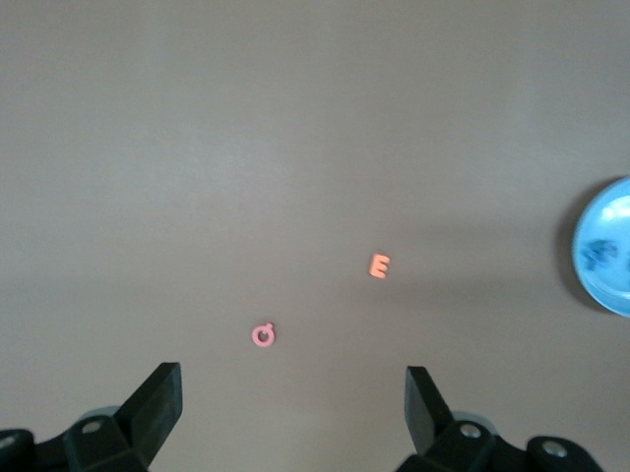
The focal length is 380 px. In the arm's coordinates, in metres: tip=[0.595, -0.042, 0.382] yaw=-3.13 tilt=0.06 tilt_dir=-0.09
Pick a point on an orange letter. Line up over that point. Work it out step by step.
Orange letter: pixel (379, 267)
Where the gripper would land: (328, 261)
Gap right in the picture ~ 0.072 m
Gap up in the picture ~ -0.010 m
Picture right, in the arm's axes = (cos(yaw), sin(yaw)) = (cos(-3.13), sin(-3.13)) = (-1.000, -0.012)
Picture up, in the arm's axes = (-sin(yaw), cos(yaw)) = (0.012, -1.000)
Move = gap right * picture right + gap up * picture up = 0.072 * (-1.000, -0.012) + (-0.010) * (0.012, -1.000) = (-0.072, 0.009) m
Goal = tip + move = (0.595, -0.042) + (-0.072, 0.009) = (0.523, -0.033) m
Length of the move = sqrt((-0.072)**2 + 0.009**2) = 0.073 m
Lined up already (within 0.02 m)? 0.073 >= 0.02, so no
